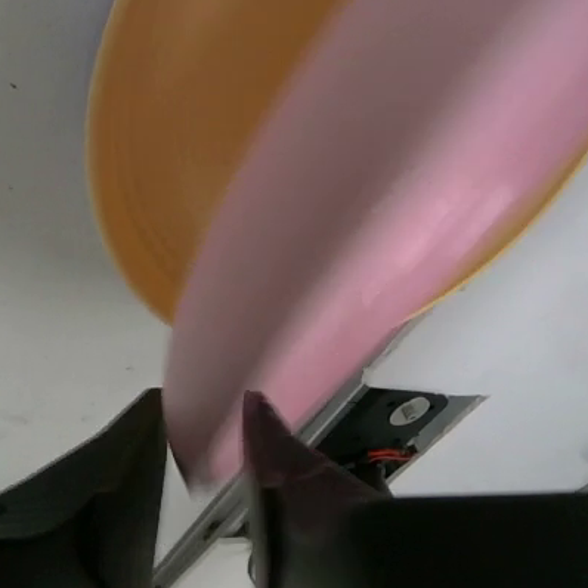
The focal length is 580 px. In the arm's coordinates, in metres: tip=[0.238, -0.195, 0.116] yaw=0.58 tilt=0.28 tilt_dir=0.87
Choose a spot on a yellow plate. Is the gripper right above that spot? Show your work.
Yellow plate: at (169, 141)
Spot straight below the gripper: (201, 402)
Offset right in the image ≈ 0.011 m (measured parallel to the ground, though from here the point appears left of the landing spot)
Offset up in the image ≈ 0.025 m
Image right, in the arm's axes = (cos(yaw), sin(yaw)) = (cos(0.58), sin(0.58)) = (0.836, 0.548)
Image up, in the arm's axes = (-sin(yaw), cos(yaw)) = (-0.548, 0.836)
Move = offset right × image right + offset up × image up = 0.011 × (0.836, 0.548) + 0.025 × (-0.548, 0.836) = (-0.005, 0.027) m
Goal = tip + move = (0.238, -0.195) + (-0.005, 0.027) = (0.233, -0.168) m
Distance to move = √((-0.005)² + 0.027²) = 0.027 m
Lined up (within 0.02 m)? 0.027 ≥ 0.02, so no
